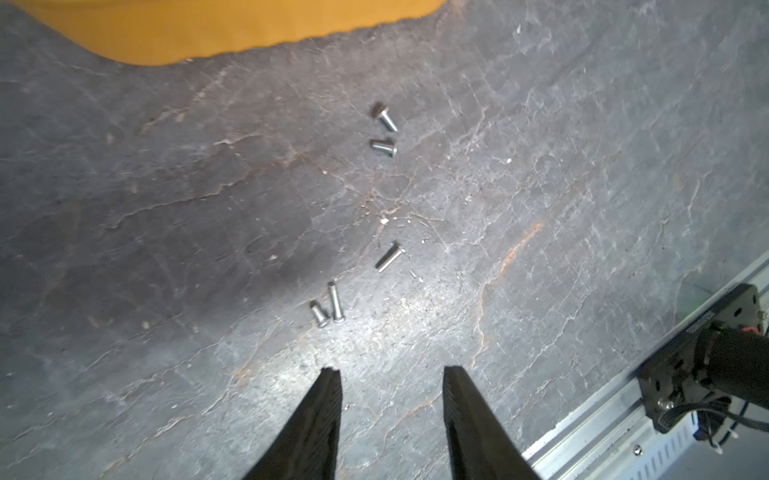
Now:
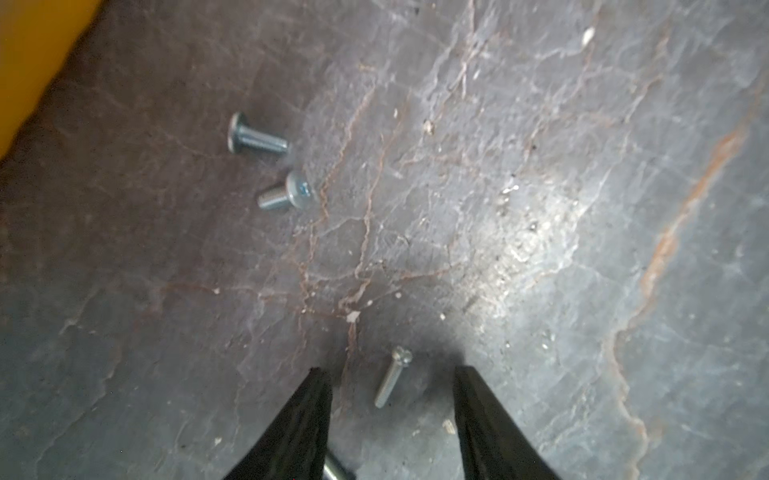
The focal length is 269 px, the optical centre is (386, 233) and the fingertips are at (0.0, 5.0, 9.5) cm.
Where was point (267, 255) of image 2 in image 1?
[359, 169]
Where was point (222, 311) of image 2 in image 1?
[321, 184]
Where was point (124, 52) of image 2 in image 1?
[344, 47]
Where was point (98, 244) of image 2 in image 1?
[275, 113]
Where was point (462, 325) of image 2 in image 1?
[429, 250]
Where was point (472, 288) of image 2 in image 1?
[439, 234]
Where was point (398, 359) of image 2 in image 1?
[401, 250]
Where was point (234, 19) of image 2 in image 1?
[396, 70]
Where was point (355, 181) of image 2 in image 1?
[413, 161]
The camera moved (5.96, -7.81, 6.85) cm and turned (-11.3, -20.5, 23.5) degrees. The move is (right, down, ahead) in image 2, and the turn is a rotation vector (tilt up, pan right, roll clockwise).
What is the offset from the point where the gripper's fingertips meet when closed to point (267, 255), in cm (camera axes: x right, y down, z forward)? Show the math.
Same point in image 1: (359, 169)
Lens distortion: small
With the camera's turn undone = (359, 169) rotated by (11.3, 20.5, -23.5) degrees = (419, 107)
Parallax in x = 419 - 267 = 152 px
Pixels from centre = 419 - 386 = 33 px
Depth = (focal length * move right - pixels from centre * move ahead) / parallax = (269 * 5.96 - 33 * 6.85) / 152 = (1603.24 - 226.05) / 152 = 1377.19 / 152 = 9.1 cm
Right of the camera = (x - centre x) * depth / focal length = (267 - 386) * 9.1 / 269 = -4.0 cm
Down from the camera = (y - centre y) * depth / focal length = (255 - 233) * 9.1 / 269 = 0.7 cm
From the fingertips = (right, down, depth) - fingertips = (-4.0, 0.7, 9.1) - (0.0, 5.0, 9.5) = (-4.0, -4.3, -0.4) cm
Between the fingers? no
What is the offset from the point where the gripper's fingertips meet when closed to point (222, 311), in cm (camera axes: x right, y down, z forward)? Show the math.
Same point in image 1: (321, 184)
Lens distortion: small
With the camera's turn undone = (321, 184) rotated by (11.3, 20.5, -23.5) degrees = (390, 142)
Parallax in y = 142 - 311 = -169 px
Pixels from centre = 142 - 233 = -91 px
Depth = (focal length * move down - pixels from centre * move ahead) / parallax = (269 * (-7.81) - (-91) * 6.85) / (-169) = (-2100.89 - (-623.35)) / (-169) = -1477.54 / (-169) = 8.7 cm
Right of the camera ~ -5.4 cm
Down from the camera ~ 2.4 cm
From the fingertips = (right, down, depth) - fingertips = (-5.4, 2.4, 8.7) - (0.0, 5.0, 9.5) = (-5.4, -2.6, -0.8) cm
Between the fingers? no
